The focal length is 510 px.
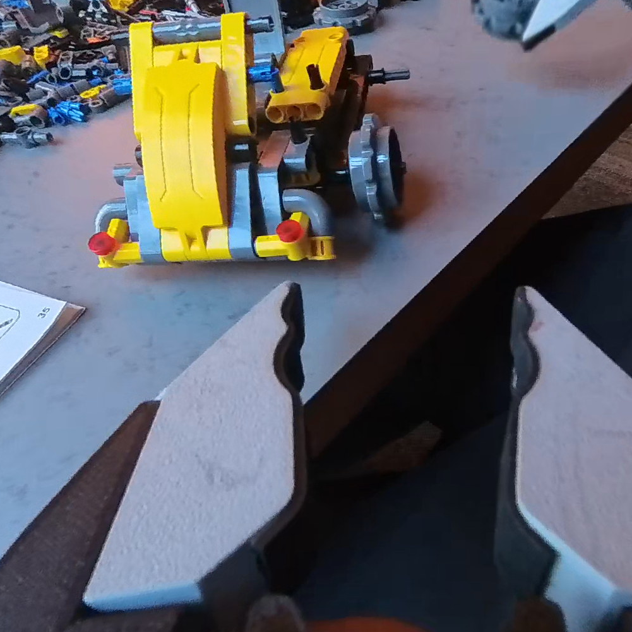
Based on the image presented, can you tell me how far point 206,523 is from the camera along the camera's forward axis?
7.3cm

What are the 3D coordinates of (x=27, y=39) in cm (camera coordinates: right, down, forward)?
(-17.5, -17.3, 37.0)

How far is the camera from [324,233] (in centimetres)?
17.5

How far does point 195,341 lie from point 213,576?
0.123 meters

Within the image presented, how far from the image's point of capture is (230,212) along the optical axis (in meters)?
0.177

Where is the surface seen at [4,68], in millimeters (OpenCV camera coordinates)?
(-170, -139, 334)

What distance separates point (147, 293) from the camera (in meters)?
0.203

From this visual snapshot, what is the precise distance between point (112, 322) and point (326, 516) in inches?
4.61

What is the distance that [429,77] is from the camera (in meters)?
0.283

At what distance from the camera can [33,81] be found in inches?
13.03

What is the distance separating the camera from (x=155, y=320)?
0.635 feet

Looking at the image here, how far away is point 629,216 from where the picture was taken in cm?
31.2

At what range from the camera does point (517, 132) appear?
0.237 m

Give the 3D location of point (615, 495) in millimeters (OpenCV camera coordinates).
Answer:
(44, 26, 66)
